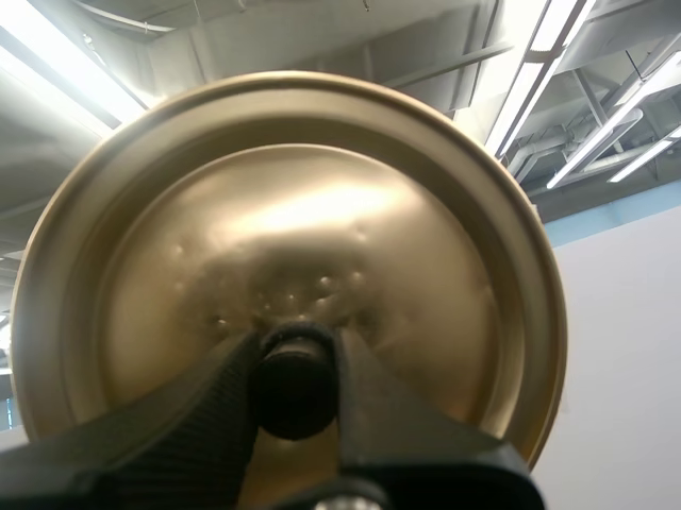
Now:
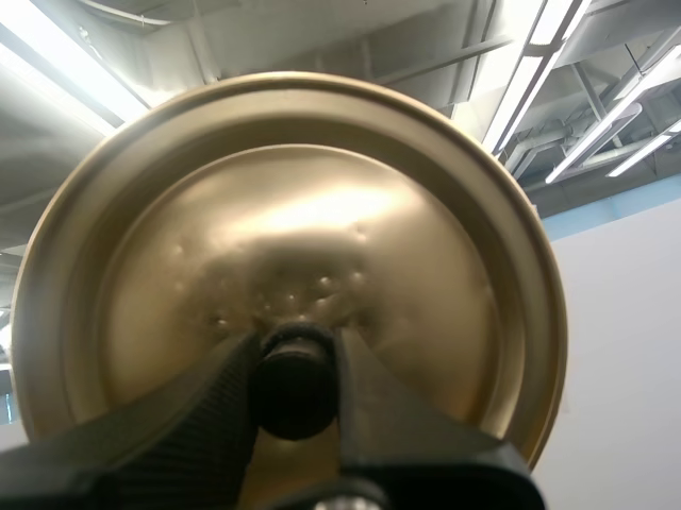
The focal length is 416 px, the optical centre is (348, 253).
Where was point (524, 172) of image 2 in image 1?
[525, 178]
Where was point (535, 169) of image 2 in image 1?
[536, 175]
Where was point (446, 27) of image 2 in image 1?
[447, 33]
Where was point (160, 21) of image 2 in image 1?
[163, 28]
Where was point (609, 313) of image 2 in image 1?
[611, 320]
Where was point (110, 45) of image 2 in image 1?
[113, 51]
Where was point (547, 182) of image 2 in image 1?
[548, 187]
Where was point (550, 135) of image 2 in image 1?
[551, 141]
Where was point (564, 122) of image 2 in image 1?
[565, 128]
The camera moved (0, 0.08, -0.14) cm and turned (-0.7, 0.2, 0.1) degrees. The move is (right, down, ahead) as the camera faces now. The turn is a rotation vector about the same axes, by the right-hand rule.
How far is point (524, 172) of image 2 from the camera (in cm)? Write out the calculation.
Match in image 1: (525, 178)
Lens distortion: small
Corrected for the turn = (525, 178) rotated by (0.7, -0.2, -0.1) degrees = (524, 173)
Disparity in y = 173 - 172 = 1 px, too small to triangulate
Estimated depth ~ 460.0 cm
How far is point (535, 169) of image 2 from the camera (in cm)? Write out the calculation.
Match in image 1: (536, 175)
Lens distortion: small
Corrected for the turn = (536, 175) rotated by (0.7, -0.2, -0.1) degrees = (535, 170)
Disparity in y = 170 - 169 = 1 px, too small to triangulate
Estimated depth ~ 459.3 cm
